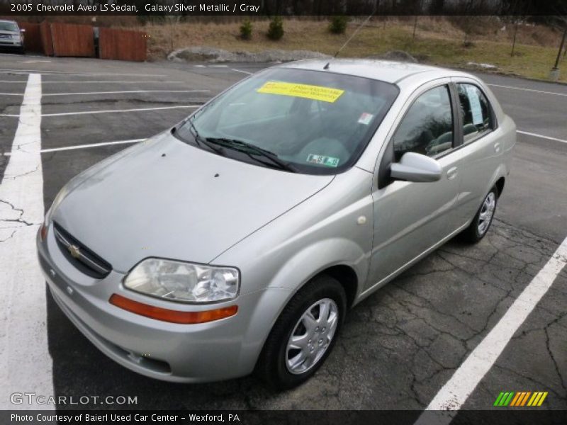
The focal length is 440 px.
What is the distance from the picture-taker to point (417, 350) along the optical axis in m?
2.75

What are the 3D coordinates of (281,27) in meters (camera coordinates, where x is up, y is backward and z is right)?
(15.21, -36.16, -0.15)

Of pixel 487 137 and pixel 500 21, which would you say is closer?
pixel 487 137

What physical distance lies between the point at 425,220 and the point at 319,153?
965 millimetres

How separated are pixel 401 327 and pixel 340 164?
123 cm

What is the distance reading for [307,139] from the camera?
2.71 m

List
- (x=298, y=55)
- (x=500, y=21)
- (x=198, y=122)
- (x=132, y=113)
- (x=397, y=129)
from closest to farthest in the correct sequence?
1. (x=397, y=129)
2. (x=198, y=122)
3. (x=132, y=113)
4. (x=298, y=55)
5. (x=500, y=21)

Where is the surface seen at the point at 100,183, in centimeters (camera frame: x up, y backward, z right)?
(17, -253, -105)

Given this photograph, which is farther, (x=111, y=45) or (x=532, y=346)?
(x=111, y=45)

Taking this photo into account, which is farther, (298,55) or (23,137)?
(298,55)

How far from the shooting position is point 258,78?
344 centimetres

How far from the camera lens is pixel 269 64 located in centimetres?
2548

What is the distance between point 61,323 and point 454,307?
2.67 meters

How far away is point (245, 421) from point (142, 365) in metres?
0.59

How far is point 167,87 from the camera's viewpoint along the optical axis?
1264 cm

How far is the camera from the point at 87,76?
1344cm

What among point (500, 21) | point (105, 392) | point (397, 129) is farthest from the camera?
point (500, 21)

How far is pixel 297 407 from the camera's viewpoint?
227cm

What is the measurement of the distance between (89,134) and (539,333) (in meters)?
6.37

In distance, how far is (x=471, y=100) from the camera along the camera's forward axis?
11.9 feet

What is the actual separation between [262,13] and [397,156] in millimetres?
45641

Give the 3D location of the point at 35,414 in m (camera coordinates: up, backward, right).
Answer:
(-0.97, -2.12, -1.20)

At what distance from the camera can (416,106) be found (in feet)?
9.48
